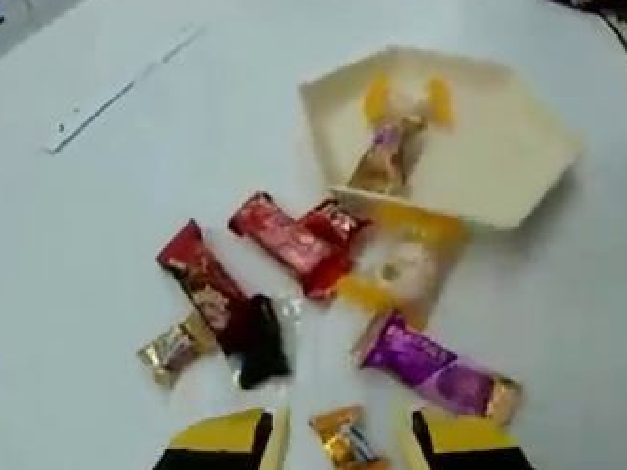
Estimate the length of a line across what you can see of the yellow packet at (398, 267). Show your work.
True span ≈ 6.1 cm
Edges: (378, 311), (423, 213)
Apparent span = √((423 − 378)² + (311 − 213)²) = 108 px
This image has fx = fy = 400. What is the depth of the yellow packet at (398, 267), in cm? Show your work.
Depth = focal length × true span ÷ apparent span = 400 × 6.1 ÷ 108 = 22.6 cm
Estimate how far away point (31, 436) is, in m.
0.174
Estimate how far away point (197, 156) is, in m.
0.311
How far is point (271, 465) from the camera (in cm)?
7.8
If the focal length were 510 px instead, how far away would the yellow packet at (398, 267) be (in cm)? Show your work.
Depth = focal length × true span ÷ apparent span = 510 × 6.1 ÷ 108 = 28.8 cm
